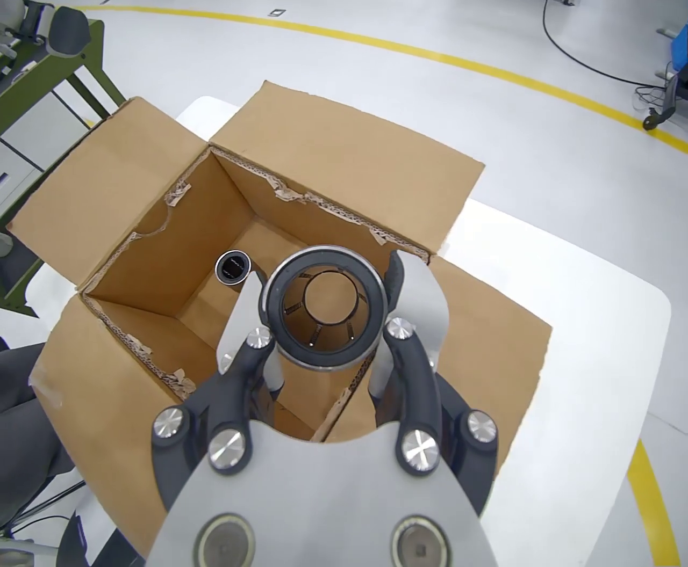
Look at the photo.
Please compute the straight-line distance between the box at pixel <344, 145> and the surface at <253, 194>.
roughly 155 millimeters
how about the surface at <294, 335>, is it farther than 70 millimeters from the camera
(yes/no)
yes
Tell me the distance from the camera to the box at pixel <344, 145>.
roughly 283 millimeters
